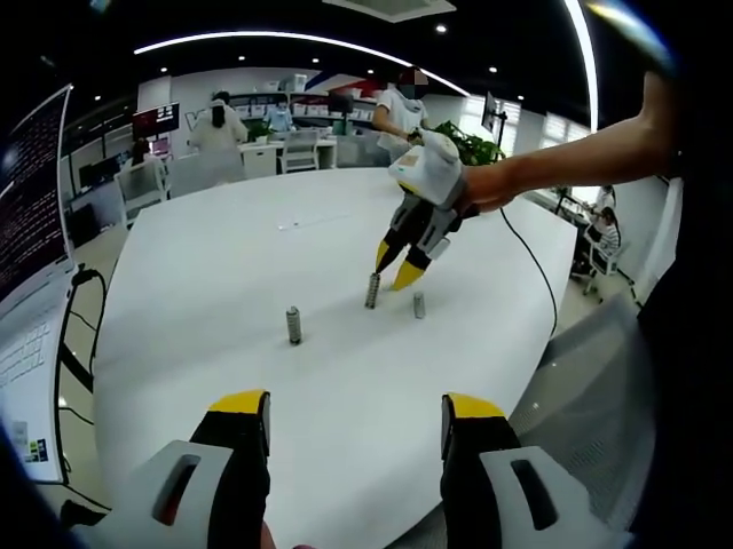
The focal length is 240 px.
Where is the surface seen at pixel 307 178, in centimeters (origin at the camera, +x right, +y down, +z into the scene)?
(-23.4, -47.6, 99.0)

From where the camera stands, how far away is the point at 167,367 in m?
0.227

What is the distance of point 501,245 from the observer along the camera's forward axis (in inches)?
24.81

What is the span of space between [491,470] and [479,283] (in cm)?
45.9

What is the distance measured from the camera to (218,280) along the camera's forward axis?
378 mm

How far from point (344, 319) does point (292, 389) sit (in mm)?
129

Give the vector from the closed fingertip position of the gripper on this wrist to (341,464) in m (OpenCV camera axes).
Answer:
(-0.021, 0.111, 0.067)

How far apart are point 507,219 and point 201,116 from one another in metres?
2.621

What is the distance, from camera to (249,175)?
2.516 m

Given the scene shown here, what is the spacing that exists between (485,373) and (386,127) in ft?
5.430

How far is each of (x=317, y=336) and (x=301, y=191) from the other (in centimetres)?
68.0

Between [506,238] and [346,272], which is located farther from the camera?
[506,238]

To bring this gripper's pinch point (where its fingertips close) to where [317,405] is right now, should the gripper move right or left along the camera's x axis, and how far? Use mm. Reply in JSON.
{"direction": "left", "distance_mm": 48}

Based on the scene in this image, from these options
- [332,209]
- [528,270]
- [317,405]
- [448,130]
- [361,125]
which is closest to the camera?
[317,405]

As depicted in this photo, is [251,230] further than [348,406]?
Yes

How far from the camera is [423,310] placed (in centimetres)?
36.5

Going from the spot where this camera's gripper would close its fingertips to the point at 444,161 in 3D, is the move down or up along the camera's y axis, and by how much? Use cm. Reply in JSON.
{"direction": "up", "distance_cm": 18.4}

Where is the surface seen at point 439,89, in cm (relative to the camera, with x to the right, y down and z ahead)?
(210.4, -520.4, 460.2)

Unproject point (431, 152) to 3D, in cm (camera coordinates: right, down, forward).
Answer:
(7.3, -13.6, 21.3)

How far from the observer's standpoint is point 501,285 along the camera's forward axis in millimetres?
457

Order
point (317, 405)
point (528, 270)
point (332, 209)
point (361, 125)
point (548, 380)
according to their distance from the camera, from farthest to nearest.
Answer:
1. point (361, 125)
2. point (332, 209)
3. point (528, 270)
4. point (548, 380)
5. point (317, 405)

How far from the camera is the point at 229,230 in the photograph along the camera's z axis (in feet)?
1.754

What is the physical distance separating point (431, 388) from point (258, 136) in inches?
149.35

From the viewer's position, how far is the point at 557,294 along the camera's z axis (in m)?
0.456

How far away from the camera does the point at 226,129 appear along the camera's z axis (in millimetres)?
1727

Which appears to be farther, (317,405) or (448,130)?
(448,130)

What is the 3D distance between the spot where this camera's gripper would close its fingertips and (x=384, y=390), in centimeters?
15.5
